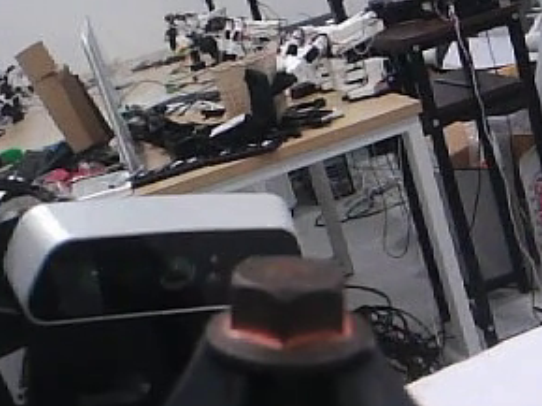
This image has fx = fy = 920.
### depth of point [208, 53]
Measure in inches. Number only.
136.1

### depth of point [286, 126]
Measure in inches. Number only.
76.4

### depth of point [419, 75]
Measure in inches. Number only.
80.9

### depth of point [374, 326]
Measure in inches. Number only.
87.3

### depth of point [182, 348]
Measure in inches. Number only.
9.4

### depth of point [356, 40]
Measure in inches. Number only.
80.6

